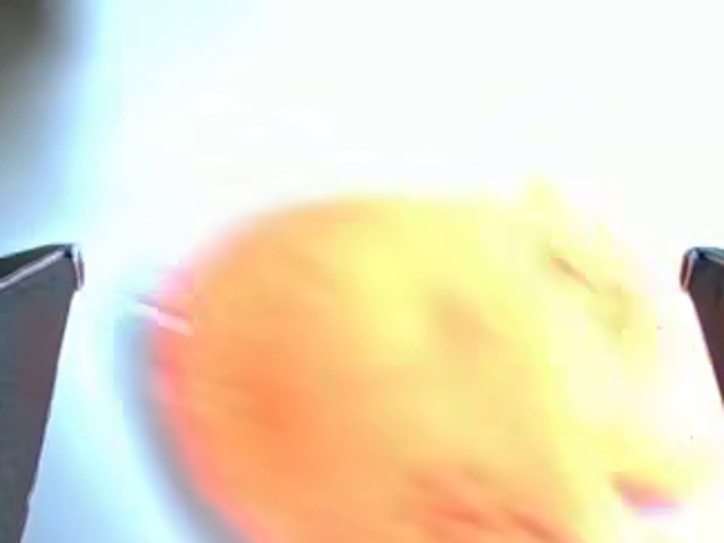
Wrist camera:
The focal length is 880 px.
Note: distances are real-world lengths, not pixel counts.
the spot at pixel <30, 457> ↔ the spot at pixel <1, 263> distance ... 0.020 m.
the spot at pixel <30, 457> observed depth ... 0.089 m.
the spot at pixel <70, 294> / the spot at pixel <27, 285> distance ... 0.014 m.
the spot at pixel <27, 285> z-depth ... 0.086 m.
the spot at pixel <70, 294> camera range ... 0.099 m.
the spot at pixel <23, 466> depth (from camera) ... 0.087 m.
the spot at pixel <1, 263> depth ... 0.086 m.
